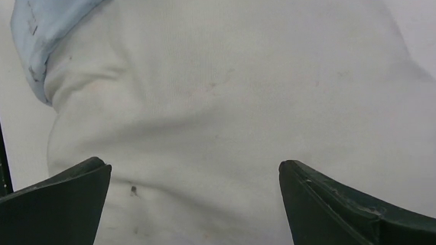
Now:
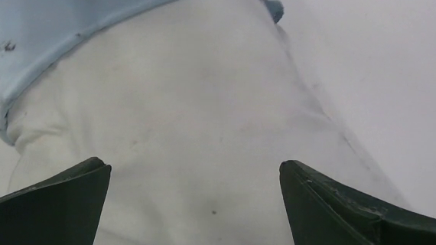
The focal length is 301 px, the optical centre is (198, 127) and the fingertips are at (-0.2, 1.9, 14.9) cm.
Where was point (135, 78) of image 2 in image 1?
[213, 9]
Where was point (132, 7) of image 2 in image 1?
out of view
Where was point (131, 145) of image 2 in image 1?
[208, 88]
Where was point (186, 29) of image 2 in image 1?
out of view
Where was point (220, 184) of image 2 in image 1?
[313, 136]
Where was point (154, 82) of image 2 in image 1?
[237, 13]
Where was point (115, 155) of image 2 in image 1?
[189, 100]
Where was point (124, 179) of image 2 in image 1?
[199, 127]
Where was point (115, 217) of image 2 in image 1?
[179, 174]
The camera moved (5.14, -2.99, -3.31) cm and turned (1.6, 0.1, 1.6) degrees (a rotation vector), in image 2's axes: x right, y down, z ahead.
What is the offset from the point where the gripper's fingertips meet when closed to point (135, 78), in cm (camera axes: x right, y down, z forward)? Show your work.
Match in image 1: (213, 9)
Lens distortion: small
With the camera's turn undone = (213, 9) rotated by (-1.6, -0.1, -1.6) degrees = (209, 18)
Parallax in x = 209 - 135 = 74 px
Pixels from centre = 209 - 198 = 11 px
Depth = (focal length * move right - pixels from centre * move ahead) / parallax = (301 * 5.14 - 11 * (-3.31)) / 74 = (1547.14 - (-36.41)) / 74 = 1583.55 / 74 = 21.4 cm
Right of the camera = (x - centre x) * depth / focal length = (135 - 198) * 21.4 / 301 = -4.5 cm
Down from the camera = (y - centre y) * depth / focal length = (78 - 127) * 21.4 / 301 = -3.5 cm
Offset = (right, down, depth) - fingertips = (-4.5, -3.5, 21.4) - (-0.2, 1.9, 14.9) = (-4.3, -5.4, 6.5) cm
Is that point where the fingertips would close? no
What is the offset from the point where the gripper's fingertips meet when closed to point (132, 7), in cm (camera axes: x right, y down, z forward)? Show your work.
Match in image 1: out of view, so can't triangulate
Depth ≈ 21.7 cm
Right of the camera = (x - centre x) * depth / focal length = (132 - 198) * 21.7 / 301 = -4.8 cm
Down from the camera = (y - centre y) * depth / focal length = (7 - 127) * 21.7 / 301 = -8.7 cm
Offset = (right, down, depth) - fingertips = (-4.8, -8.7, 21.7) - (-0.2, 1.9, 14.9) = (-4.6, -10.6, 6.8) cm
Is that point where the fingertips would close? no
